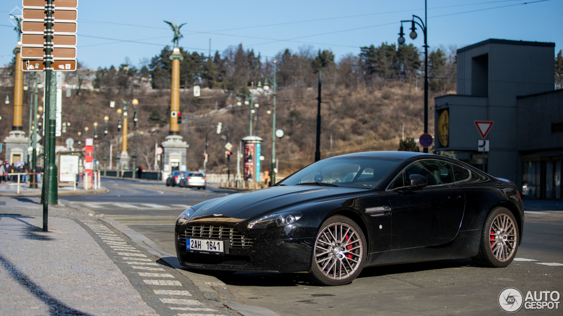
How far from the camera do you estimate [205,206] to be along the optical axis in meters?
6.56

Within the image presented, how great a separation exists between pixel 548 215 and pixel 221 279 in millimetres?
15830

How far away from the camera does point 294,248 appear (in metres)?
5.57

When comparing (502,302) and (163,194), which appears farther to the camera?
(163,194)

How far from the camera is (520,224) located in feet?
25.1

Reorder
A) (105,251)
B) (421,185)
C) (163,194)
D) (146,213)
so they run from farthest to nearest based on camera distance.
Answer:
(163,194) → (146,213) → (105,251) → (421,185)

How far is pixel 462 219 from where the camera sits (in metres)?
6.90

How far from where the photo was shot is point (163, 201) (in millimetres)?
24047

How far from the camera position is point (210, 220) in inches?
236

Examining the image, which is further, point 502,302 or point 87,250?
point 87,250

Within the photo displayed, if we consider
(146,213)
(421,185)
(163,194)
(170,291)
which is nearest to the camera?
(170,291)

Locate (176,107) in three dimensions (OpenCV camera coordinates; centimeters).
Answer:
(-1217, -582, 6662)

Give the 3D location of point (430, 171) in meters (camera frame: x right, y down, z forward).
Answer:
(1.83, 0.16, 7.06)

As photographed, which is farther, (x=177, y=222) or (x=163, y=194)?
(x=163, y=194)

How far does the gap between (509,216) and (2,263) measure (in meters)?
6.14

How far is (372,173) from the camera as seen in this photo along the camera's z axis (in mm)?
6734

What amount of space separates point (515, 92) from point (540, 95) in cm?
179

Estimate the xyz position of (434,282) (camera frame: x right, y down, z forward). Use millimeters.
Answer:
(1663, 1359, 6250)

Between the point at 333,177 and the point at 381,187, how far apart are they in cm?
72

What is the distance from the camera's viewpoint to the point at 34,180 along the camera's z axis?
33219mm

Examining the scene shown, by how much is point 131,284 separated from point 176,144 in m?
60.9

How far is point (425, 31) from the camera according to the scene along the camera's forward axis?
29781 mm

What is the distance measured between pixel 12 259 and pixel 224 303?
3.12m
